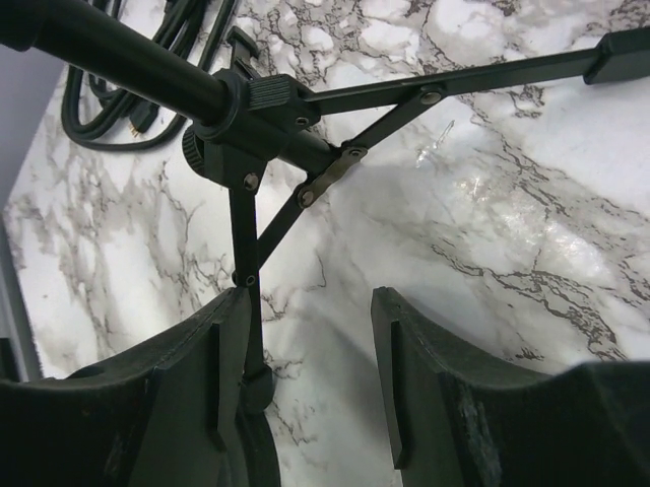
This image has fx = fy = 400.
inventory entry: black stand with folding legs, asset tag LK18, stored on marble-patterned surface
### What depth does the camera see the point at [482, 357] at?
The camera is 81 millimetres from the point at [482, 357].

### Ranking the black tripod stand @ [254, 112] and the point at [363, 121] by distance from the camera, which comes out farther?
I'd go with the point at [363, 121].

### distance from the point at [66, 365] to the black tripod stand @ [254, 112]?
Looks like 298 millimetres.

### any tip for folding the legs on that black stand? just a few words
keep fingers clear of the hinges

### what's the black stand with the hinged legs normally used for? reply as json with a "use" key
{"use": "holding up equipment and keeping it steady"}

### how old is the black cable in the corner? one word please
unknown

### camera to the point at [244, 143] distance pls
The camera is 125 millimetres from the point at [244, 143].

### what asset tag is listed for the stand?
the stand's asset tag is LK18.

